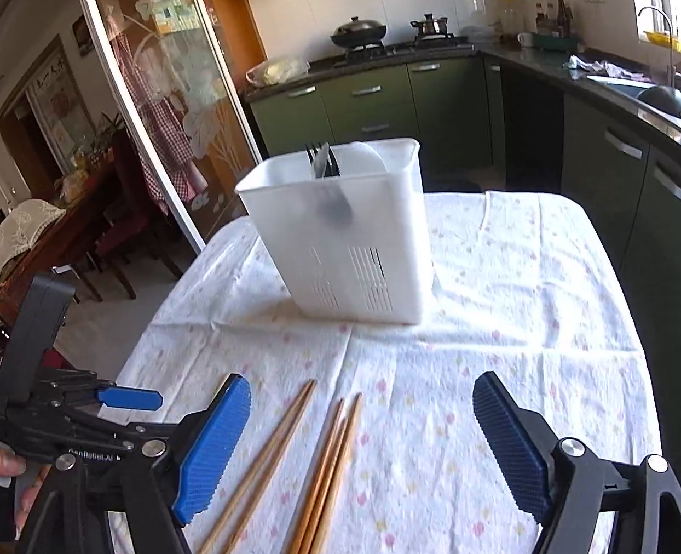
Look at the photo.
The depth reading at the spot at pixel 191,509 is 62 millimeters.
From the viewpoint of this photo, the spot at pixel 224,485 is 235 millimeters away.
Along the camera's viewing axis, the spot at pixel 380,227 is 240 millimeters out.
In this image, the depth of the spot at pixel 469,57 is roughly 1354 millimeters.
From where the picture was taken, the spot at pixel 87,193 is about 1602 millimeters away.
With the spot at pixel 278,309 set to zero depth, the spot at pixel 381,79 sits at 1141 millimeters.
